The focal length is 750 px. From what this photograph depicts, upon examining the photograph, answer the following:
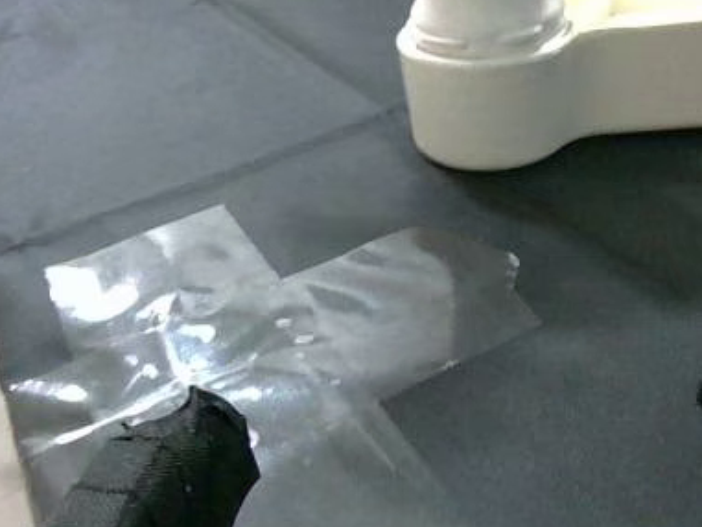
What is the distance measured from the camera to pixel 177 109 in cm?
32.8

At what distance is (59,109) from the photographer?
0.345 metres

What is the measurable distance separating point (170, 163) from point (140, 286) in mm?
75

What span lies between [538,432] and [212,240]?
5.03 inches

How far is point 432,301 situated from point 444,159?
69 millimetres

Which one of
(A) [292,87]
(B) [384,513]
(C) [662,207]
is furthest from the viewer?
(A) [292,87]

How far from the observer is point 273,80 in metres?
0.339

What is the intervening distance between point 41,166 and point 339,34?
149 mm

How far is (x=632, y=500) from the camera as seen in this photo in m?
0.146

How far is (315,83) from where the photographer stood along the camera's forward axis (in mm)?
329

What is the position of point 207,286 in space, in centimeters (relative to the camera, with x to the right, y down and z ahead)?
(-4.2, 0.7, 22.7)

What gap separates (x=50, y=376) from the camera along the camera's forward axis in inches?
8.11

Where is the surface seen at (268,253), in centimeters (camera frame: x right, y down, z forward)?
(-2.5, -0.3, 23.7)

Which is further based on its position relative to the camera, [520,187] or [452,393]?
[520,187]

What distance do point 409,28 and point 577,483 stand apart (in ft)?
0.514

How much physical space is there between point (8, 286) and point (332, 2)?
236mm

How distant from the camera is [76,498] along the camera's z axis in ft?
0.252

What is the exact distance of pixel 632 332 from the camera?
0.184m

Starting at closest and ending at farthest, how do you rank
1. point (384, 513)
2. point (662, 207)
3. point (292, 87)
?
1. point (384, 513)
2. point (662, 207)
3. point (292, 87)

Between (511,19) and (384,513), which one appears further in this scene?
(511,19)

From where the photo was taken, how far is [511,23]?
228 mm

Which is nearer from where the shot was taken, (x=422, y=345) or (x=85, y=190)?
(x=422, y=345)

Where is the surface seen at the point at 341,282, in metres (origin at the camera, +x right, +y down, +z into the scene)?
(-0.003, 0.006, 0.219)
